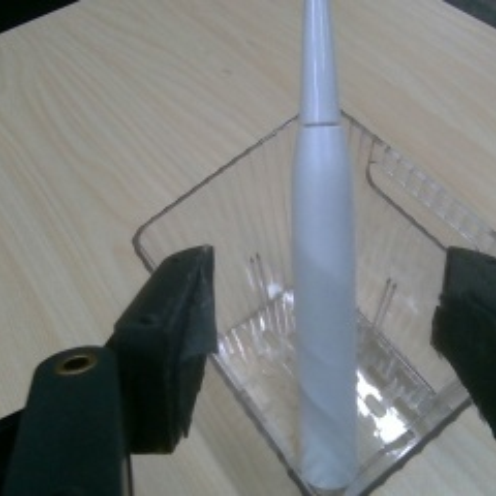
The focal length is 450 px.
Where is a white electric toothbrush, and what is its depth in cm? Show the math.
Position in the image: (321, 162)
Opposite edges: (294, 245), (354, 244)
Apparent span = √((354 − 294)² + (245 − 244)²) = 60 px
True span ≈ 2.1 cm
Distance = focal length × true span ÷ apparent span = 450 × 2.1 ÷ 60 = 15.8 cm
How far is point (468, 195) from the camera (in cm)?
28.9
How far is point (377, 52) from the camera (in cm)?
36.8
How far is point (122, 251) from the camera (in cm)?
27.8
